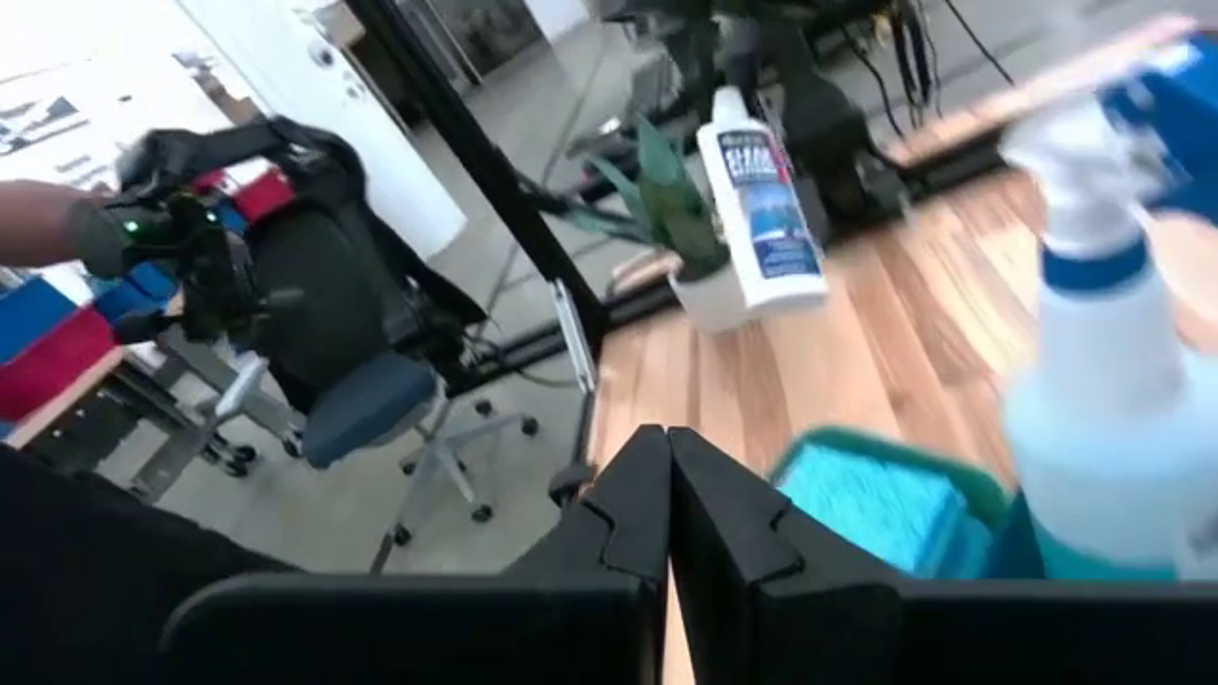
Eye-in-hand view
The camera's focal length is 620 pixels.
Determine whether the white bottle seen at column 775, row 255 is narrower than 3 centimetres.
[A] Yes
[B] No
[B] No
